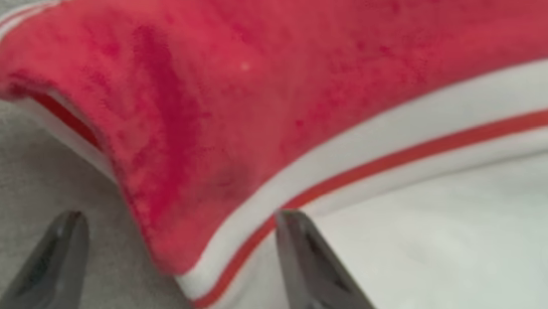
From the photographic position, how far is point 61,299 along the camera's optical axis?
7.7cm

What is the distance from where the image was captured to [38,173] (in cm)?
12.3

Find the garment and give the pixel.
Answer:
(353, 27)

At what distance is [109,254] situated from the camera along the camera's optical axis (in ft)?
0.382

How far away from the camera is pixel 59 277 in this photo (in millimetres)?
78

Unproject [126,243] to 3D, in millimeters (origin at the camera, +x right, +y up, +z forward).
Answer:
(-38, -23, 121)

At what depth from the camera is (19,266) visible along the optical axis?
104 millimetres

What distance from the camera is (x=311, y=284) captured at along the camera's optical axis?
0.084 m

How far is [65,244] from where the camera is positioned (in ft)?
0.281

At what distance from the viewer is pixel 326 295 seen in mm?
82
